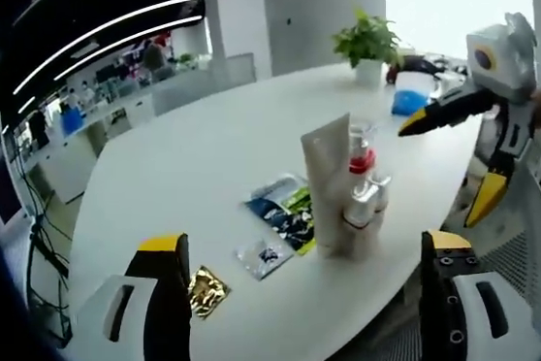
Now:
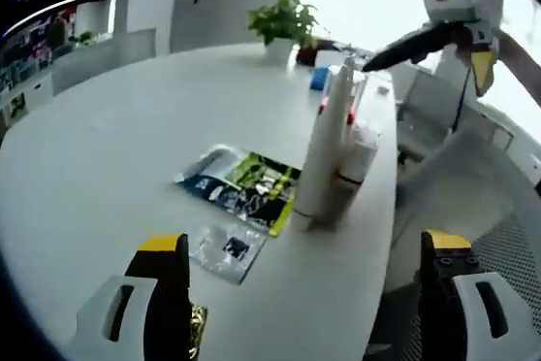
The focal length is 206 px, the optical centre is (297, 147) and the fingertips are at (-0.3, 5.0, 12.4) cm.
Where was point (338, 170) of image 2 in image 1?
[343, 214]
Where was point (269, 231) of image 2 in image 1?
[297, 250]
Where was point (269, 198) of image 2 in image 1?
[309, 224]
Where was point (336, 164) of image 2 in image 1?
[340, 209]
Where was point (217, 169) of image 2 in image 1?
[278, 195]
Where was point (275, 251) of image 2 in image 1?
[296, 265]
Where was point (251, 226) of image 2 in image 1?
[287, 243]
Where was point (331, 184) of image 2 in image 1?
[339, 224]
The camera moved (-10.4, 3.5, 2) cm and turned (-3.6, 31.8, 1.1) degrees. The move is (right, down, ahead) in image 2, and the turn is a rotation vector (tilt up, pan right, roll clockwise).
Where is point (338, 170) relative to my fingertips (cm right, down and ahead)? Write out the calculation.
Match in image 1: (343, 214)
Lens distortion: small
Without the rotation = (343, 214) rotated by (3.6, -31.8, -1.1) degrees = (227, 202)
Disparity in x = 227 - 338 = -111 px
Pixels from centre = 227 - 297 = -70 px
Depth = (focal length * move right - pixels from centre * move ahead) / disparity = (206 * (-10.4) - (-70) * 2) / (-111) = (-2142.4 - (-140)) / (-111) = -2002.4 / (-111) = 18.0 cm
Right of the camera = (x - centre x) * depth / focal length = (338 - 297) * 18.0 / 206 = 3.6 cm
Down from the camera = (y - centre y) * depth / focal length = (170 - 147) * 18.0 / 206 = 2.0 cm
Offset = (right, down, depth) - fingertips = (3.6, 2.0, 18.0) - (-0.3, 5.0, 12.4) = (3.9, -3.0, 5.6) cm
Between the fingers? no
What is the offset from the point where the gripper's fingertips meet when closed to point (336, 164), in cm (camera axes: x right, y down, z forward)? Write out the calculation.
Match in image 1: (340, 209)
Lens distortion: small
Without the rotation = (340, 209) rotated by (3.6, -31.8, -1.1) degrees = (223, 197)
Disparity in x = 223 - 336 = -113 px
Pixels from centre = 223 - 297 = -74 px
Depth = (focal length * move right - pixels from centre * move ahead) / disparity = (206 * (-10.4) - (-74) * 2) / (-113) = (-2142.4 - (-148)) / (-113) = -1994.4 / (-113) = 17.6 cm
Right of the camera = (x - centre x) * depth / focal length = (336 - 297) * 17.6 / 206 = 3.3 cm
Down from the camera = (y - centre y) * depth / focal length = (164 - 147) * 17.6 / 206 = 1.5 cm
Offset = (right, down, depth) - fingertips = (3.3, 1.5, 17.6) - (-0.3, 5.0, 12.4) = (3.6, -3.5, 5.2) cm
Between the fingers? no
